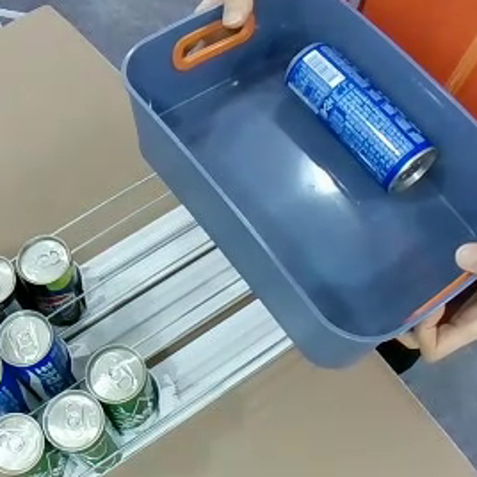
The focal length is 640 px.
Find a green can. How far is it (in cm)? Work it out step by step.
Location: (18, 447)
Edges: (13, 476), (39, 425)
Size in the image = sqrt((39 - 13)^2 + (476 - 425)^2) = 57 px
Physical size: about 4.8 cm
Depth = focal length * physical size / size in the image = 640 * 4.8 / 57 = 53.9 cm
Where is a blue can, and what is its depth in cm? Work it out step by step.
Location: (29, 344)
Edges: (16, 369), (59, 337)
Size in the image = sqrt((59 - 16)^2 + (369 - 337)^2) = 54 px
Physical size: about 4.6 cm
Depth = focal length * physical size / size in the image = 640 * 4.6 / 54 = 54.5 cm
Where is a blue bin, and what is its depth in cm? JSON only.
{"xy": [349, 260], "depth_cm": 49.7}
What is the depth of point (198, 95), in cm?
54.6
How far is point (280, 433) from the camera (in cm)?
65.2
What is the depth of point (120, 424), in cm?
59.2
